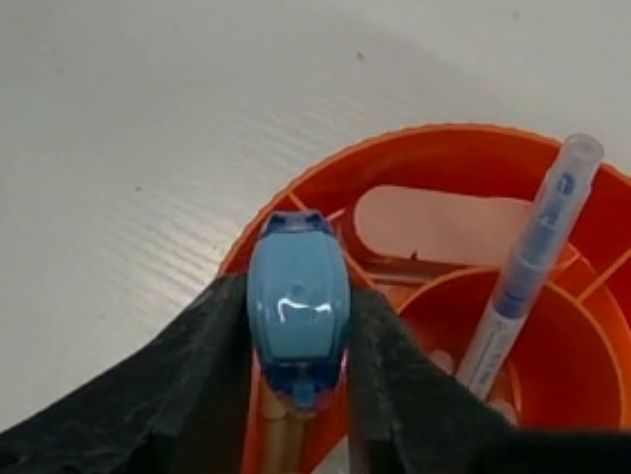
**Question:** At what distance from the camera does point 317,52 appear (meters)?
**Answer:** 0.341 m

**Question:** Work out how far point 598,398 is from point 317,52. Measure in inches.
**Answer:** 7.2 in

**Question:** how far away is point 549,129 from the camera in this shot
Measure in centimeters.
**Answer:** 33.9 cm

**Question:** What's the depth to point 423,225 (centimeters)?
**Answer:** 26.0 cm

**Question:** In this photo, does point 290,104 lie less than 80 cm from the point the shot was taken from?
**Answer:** Yes

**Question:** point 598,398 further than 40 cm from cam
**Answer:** No

